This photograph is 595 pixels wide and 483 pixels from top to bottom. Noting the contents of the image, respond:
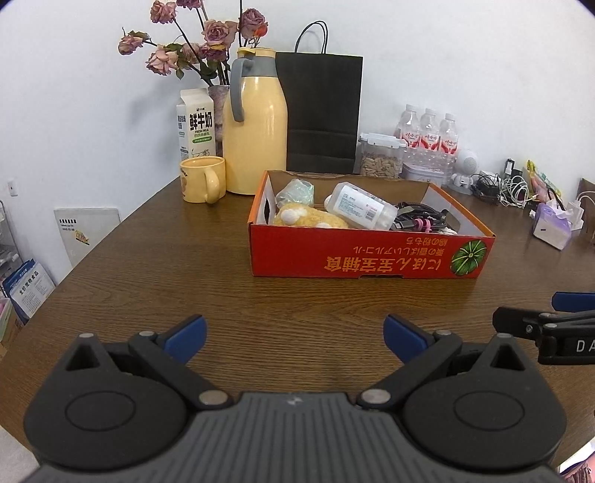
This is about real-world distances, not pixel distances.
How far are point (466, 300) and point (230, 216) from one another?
400 millimetres

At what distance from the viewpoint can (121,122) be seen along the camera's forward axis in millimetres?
722

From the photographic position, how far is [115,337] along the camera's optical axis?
0.23 meters

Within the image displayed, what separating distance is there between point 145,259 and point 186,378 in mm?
341

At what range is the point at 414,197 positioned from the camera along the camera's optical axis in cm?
51.5

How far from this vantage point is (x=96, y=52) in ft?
1.90

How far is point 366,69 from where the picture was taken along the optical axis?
0.63m

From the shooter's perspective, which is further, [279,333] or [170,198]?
[170,198]

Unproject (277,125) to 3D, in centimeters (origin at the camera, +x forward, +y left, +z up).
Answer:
(52.4, 3.7, 24.8)

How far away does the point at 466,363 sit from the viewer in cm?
7.8

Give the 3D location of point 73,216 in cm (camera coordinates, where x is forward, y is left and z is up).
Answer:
(89.7, 94.4, 13.6)

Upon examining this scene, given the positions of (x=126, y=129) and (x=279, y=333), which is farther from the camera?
(x=126, y=129)

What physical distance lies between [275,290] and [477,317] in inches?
9.77

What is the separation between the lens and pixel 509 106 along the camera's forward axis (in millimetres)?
615

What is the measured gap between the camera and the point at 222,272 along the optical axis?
0.34m

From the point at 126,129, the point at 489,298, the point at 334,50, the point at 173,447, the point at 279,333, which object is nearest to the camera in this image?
the point at 173,447

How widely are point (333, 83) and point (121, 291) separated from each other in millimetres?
601
